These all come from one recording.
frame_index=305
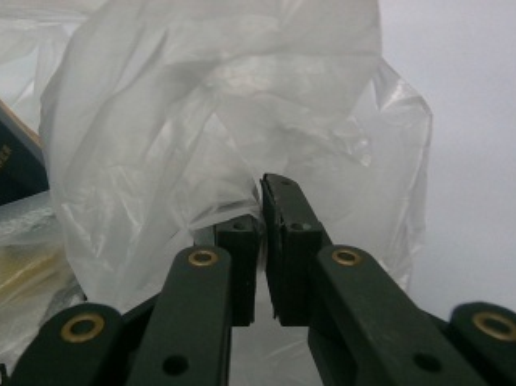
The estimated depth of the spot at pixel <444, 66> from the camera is 18.5 centimeters.
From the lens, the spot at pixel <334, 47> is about 18.3 centimeters away.
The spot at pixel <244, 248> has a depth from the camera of 8.2 centimeters.
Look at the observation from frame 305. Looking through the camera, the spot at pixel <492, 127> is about 15.9 centimeters away.
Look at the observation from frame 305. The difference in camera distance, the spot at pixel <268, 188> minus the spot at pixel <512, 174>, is -4.8 centimeters.
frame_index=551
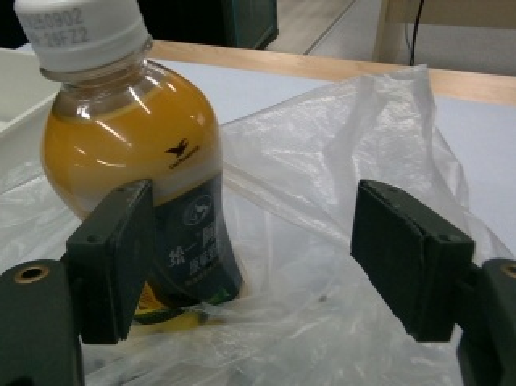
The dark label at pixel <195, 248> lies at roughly 13.3 centimeters from the camera.
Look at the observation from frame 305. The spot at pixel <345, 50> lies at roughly 18.3 centimeters from the camera.
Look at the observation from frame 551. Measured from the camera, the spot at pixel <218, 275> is 15.3 centimeters away.
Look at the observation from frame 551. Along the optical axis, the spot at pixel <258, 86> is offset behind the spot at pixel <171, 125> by 28.3 centimeters.
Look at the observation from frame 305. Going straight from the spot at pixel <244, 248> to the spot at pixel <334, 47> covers 14.1 centimeters.
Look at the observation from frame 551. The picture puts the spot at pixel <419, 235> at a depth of 7.5 centimeters.
